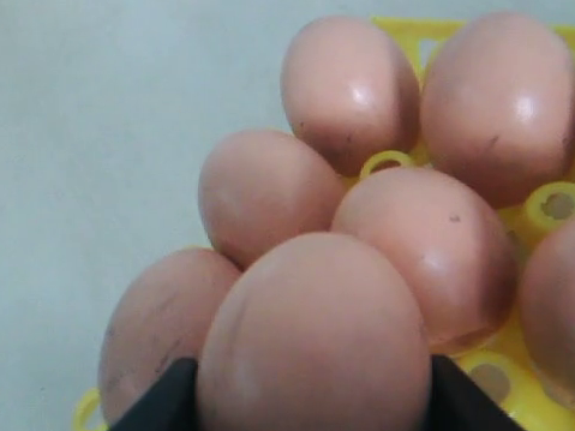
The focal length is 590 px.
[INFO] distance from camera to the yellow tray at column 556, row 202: 147 mm.
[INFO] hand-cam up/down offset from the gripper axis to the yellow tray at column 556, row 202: 30 mm up.
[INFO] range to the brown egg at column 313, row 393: 92 mm.
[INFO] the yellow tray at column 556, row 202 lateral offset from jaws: 61 mm to the right.
